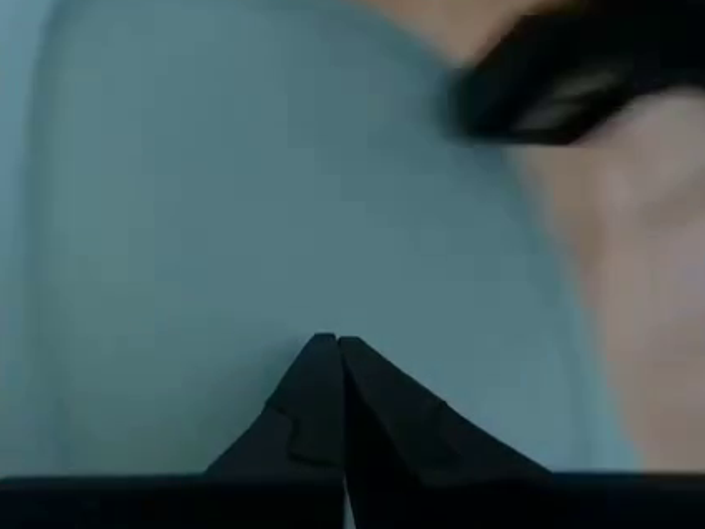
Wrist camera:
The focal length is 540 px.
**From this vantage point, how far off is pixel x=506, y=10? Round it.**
Approx. 35 centimetres

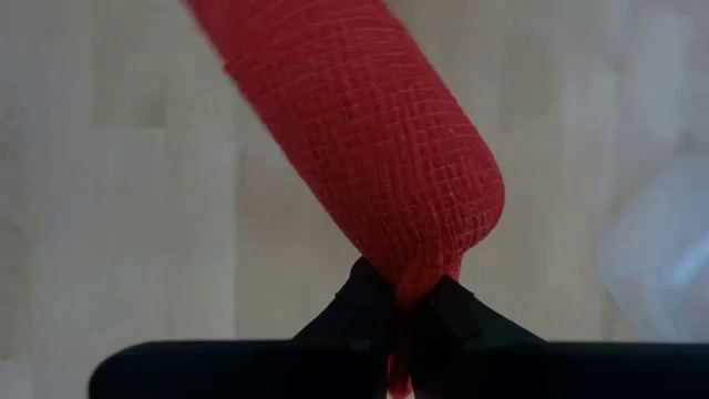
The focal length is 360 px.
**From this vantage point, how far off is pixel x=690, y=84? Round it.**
Approx. 25 centimetres

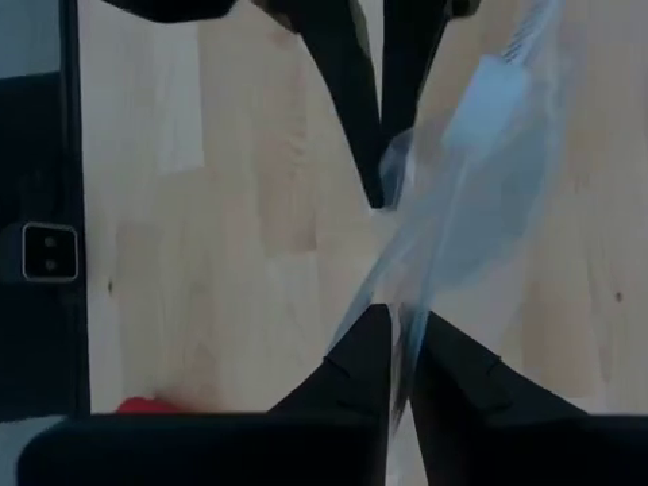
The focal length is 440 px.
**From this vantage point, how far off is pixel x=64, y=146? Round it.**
Approx. 39 centimetres

